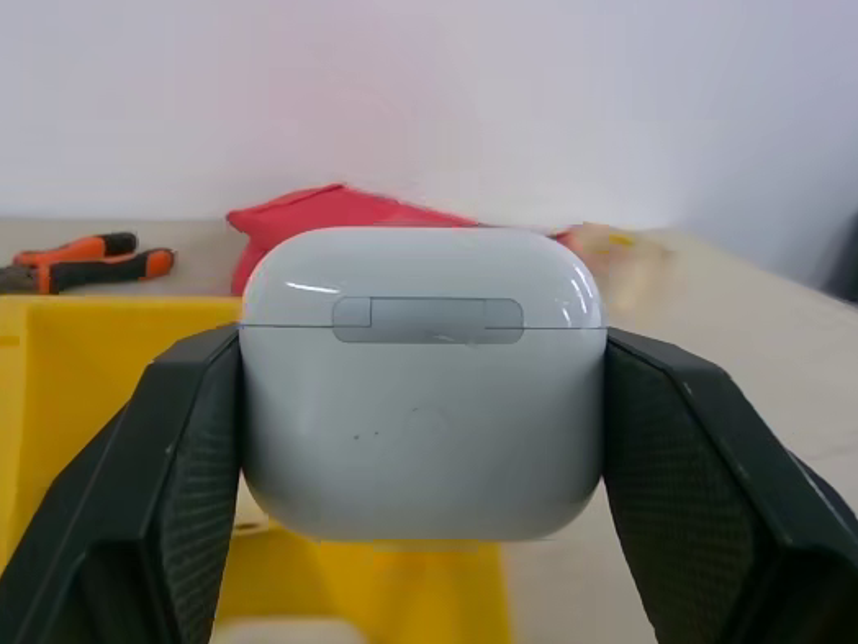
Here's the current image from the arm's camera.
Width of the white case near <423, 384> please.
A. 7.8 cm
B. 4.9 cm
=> B
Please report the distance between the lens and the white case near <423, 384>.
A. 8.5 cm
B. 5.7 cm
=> A
